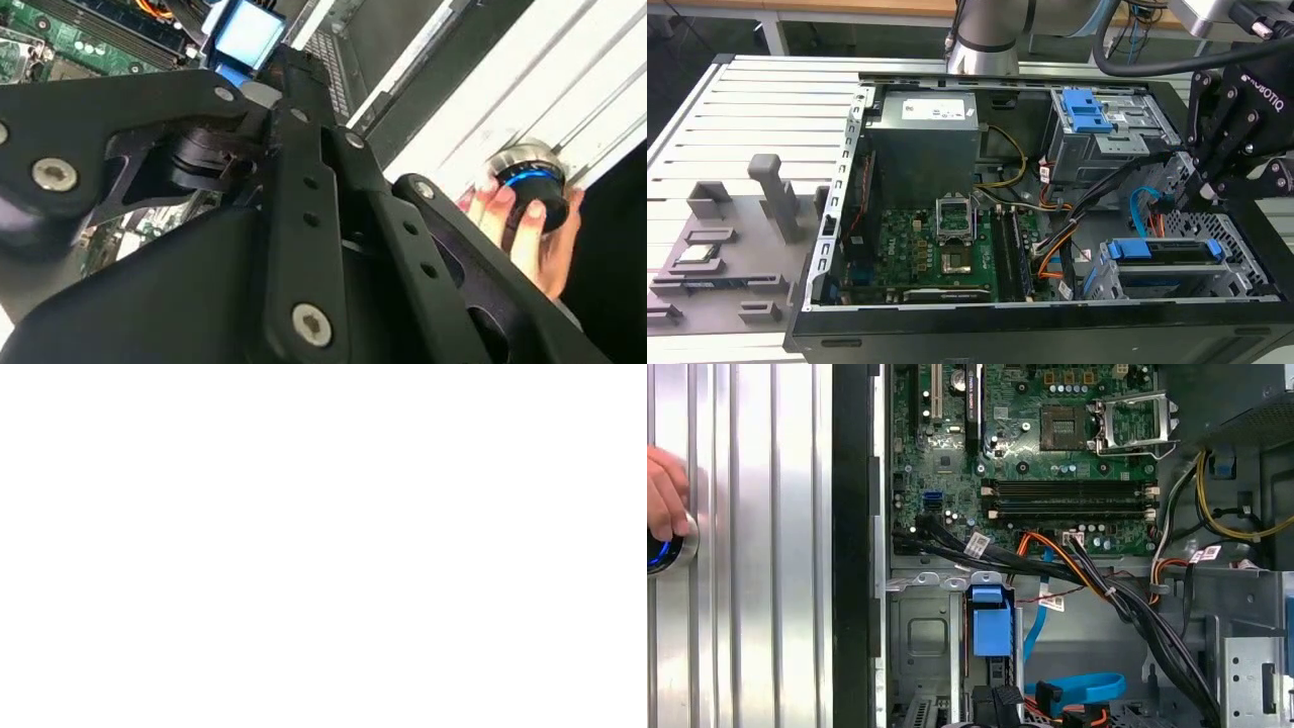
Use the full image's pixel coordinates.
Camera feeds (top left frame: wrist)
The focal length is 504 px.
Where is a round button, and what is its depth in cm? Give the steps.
Location: (527, 176)
Edge pixels: (513, 146), (558, 227)
Apparent size = sqrt((558 - 513)^2 + (227 - 146)^2) = 93 px
Actual size ≈ 7.6 cm
Depth = focal length * actual size / apparent size = 504 * 7.6 / 93 = 41.2 cm
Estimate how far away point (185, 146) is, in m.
0.106
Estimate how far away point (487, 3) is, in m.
0.193
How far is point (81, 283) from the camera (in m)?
0.063
